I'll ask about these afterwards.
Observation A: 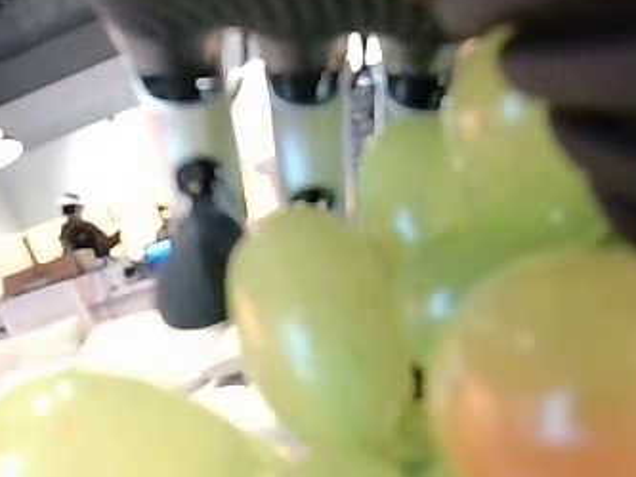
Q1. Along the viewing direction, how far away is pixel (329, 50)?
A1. 4.5 in.

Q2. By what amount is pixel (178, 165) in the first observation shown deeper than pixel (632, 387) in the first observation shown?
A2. 3.4 in.

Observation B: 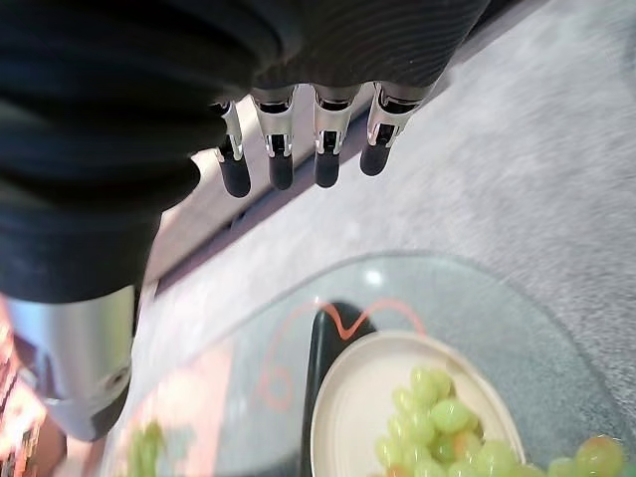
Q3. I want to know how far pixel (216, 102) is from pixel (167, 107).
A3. 0.5 in.

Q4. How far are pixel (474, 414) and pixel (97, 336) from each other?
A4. 11.9 in.

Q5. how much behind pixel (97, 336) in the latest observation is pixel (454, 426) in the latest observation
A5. 8.2 in.

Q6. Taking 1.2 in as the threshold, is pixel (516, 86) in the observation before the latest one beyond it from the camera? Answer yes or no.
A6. Yes.

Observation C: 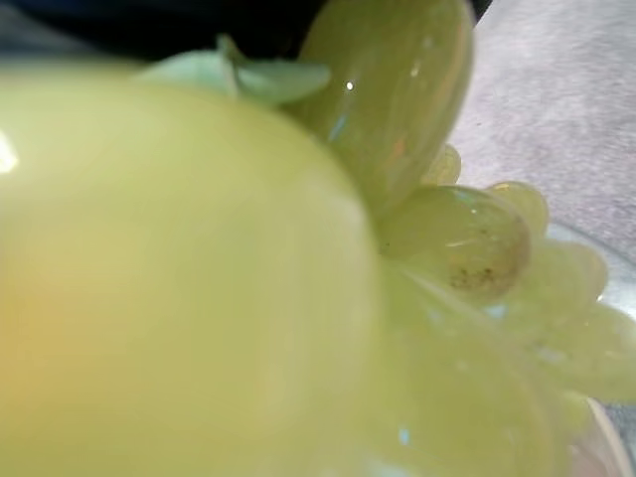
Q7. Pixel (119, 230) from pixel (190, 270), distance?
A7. 1.0 in.

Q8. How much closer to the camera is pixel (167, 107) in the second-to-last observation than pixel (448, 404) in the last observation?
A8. 1.8 in.

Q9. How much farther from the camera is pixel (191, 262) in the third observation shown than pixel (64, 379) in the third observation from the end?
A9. 1.3 in.

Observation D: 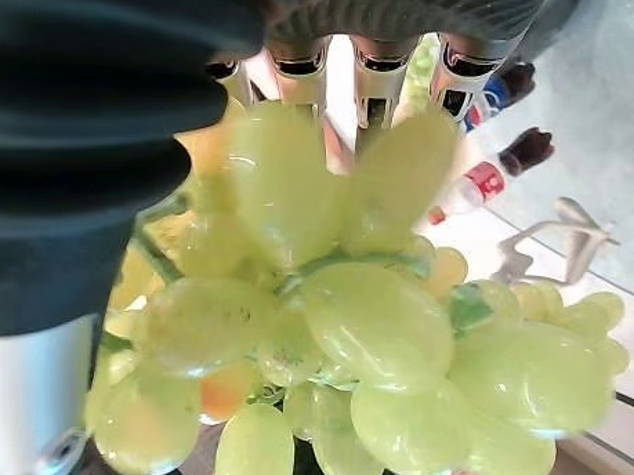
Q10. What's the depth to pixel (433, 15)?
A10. 3.3 in.

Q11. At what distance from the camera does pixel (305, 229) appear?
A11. 3.8 in.

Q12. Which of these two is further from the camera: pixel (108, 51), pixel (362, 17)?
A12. Pixel (362, 17).

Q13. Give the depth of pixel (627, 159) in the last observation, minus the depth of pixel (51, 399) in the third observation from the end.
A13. 22.0 in.

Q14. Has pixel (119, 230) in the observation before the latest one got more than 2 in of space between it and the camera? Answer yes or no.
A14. Yes.

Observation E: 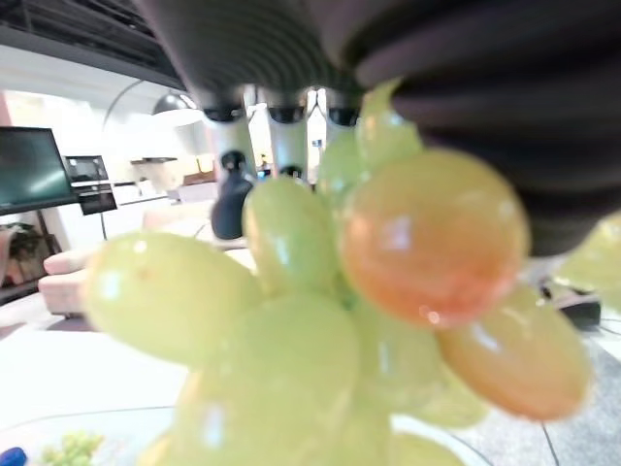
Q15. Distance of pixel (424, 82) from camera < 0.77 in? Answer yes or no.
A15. No.

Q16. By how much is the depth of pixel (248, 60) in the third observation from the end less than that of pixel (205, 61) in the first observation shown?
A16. 1.6 in.

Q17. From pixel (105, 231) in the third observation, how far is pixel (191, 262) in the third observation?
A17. 1.1 in.

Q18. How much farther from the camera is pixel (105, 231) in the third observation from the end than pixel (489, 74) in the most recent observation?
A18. 2.4 in.

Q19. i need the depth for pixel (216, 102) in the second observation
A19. 2.6 in.

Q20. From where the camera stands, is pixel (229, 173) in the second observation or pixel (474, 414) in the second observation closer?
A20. Pixel (229, 173) in the second observation.

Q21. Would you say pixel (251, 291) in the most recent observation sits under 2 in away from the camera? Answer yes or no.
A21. No.

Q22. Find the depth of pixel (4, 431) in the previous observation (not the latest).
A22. 2.7 in.

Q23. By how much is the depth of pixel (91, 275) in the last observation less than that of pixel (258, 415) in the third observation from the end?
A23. 1.8 in.

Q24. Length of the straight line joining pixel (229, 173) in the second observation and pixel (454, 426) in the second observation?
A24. 10.9 in.

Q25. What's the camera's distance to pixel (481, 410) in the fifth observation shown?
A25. 2.4 in.

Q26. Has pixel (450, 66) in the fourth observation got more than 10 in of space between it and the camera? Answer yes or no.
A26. No.

